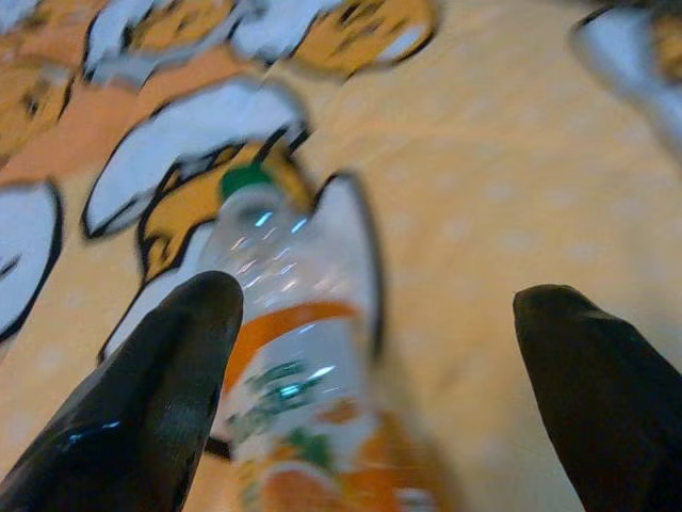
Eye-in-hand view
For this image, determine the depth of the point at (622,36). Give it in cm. About 22.5 centimetres.
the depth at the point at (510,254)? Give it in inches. Maybe 6.5 inches.
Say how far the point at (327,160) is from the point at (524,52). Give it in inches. Around 4.9 inches, point to point.
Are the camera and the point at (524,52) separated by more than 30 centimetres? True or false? false
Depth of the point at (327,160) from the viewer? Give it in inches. 8.5 inches, roughly.
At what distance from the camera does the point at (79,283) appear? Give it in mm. I'd say 201 millimetres.
